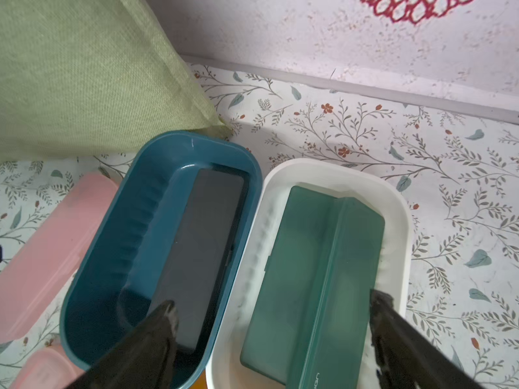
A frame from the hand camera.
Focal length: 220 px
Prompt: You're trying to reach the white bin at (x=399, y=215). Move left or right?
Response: right

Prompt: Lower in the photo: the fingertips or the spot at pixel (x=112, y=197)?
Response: the fingertips

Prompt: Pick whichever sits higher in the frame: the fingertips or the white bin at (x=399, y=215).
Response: the white bin at (x=399, y=215)

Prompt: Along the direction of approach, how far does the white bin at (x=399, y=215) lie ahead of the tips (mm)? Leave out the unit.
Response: 139

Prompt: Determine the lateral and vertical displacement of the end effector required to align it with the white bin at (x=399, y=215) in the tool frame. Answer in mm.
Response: right: 136 / down: 40

